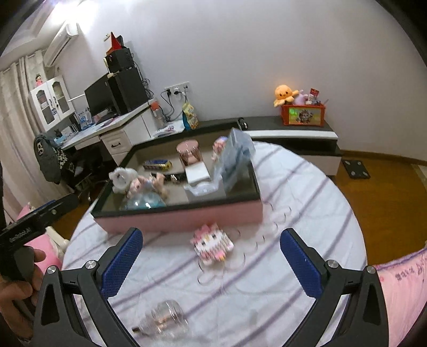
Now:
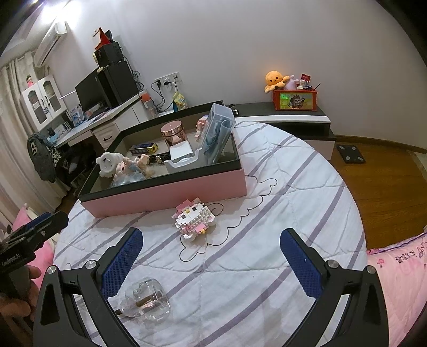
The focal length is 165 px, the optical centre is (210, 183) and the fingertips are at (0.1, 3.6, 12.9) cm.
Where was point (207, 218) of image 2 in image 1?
[226, 245]
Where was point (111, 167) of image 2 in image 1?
[125, 184]
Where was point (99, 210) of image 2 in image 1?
[112, 227]
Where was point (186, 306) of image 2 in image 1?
[204, 325]
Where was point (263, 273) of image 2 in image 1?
[275, 296]
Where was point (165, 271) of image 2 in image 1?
[183, 292]
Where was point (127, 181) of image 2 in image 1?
[142, 200]
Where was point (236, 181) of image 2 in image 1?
[254, 210]
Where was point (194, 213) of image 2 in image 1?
[213, 241]
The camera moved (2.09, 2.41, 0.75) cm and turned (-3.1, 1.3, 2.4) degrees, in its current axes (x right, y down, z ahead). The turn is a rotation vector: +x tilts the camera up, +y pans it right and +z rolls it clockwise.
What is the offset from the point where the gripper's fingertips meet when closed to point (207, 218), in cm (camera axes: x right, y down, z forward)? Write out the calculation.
Match in image 1: (226, 245)
Lens distortion: small
Without the rotation = (226, 245) rotated by (3.1, -1.3, -2.4) degrees = (224, 234)
Disparity in x = 224 − 207 = 17 px
Pixels from centre = 224 − 210 = 14 px
Depth = (focal length × move right − pixels from centre × move ahead) / disparity = (165 × 2.09 − 14 × 0.75) / 17 = (344.85 − 10.5) / 17 = 334.35 / 17 = 19.7 cm
Right of the camera ≈ -0.3 cm
Down from the camera ≈ 4.3 cm
Offset = (right, down, depth) − fingertips = (-0.3, 4.3, 19.7) − (0.1, 3.6, 12.9) = (-0.4, 0.7, 6.8) cm
If I closed now, would that point be between the fingertips? no
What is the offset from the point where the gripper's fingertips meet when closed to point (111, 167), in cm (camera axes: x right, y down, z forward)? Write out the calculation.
Match in image 1: (125, 184)
Lens distortion: too large to triangulate
Depth ≈ 28.2 cm
Right of the camera ≈ -19.5 cm
Down from the camera ≈ -3.0 cm
Offset = (right, down, depth) − fingertips = (-19.5, -3.0, 28.2) − (0.1, 3.6, 12.9) = (-19.6, -6.6, 15.3) cm
If I closed now, would that point be between the fingertips? no
